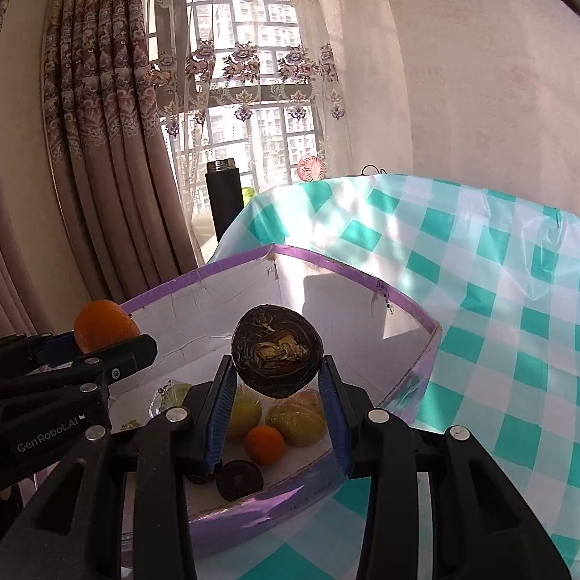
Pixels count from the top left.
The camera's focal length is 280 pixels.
Any idea how wide the dark brown round fruit near (276, 349) is?
4.0 centimeters

What distance is there between the dark brown round fruit near (276, 349) and the teal-and-white checked cloth near (504, 283)?
45.1 centimeters

So how far away from us is the orange near (102, 325) in this picture?
13.1 centimeters

From where this photo was taken, how far away is the teal-and-white checked cloth near (504, 283)?
34.5 centimeters

